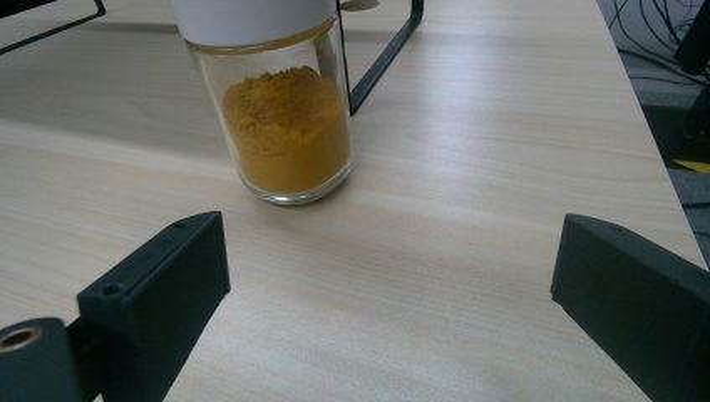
I need to know: is pixel (414, 109) over 70 cm from the camera? Answer yes or no.
=> No.
Relative to the camera, is pixel (340, 287) farther off than pixel (558, 164)? Answer yes or no.
=> No.
What's nearer the camera in this picture, pixel (402, 76) or pixel (359, 275)? Reply in plain English.
=> Pixel (402, 76) and pixel (359, 275) differ in depth, and the closer of them is pixel (359, 275).
how much deeper in the frame is pixel (42, 129) than pixel (558, 158)
(Unit: centimetres) A rough figure will do. Reply in plain English.
=> Compared with pixel (558, 158), pixel (42, 129) is farther from the lens by 10 cm.
Next, the distance between pixel (558, 158) and pixel (340, 287). (Unit: centimetres) A rough figure will do. Reply in plain English.
=> The real-world distance between pixel (558, 158) and pixel (340, 287) is approximately 18 cm.
Estimate, in the real 3D scene, the distance from pixel (359, 275) to pixel (414, 109). (Unit: centimetres) A rough figure will do. Reply in plain English.
=> The distance separating pixel (359, 275) and pixel (414, 109) is roughly 17 cm.
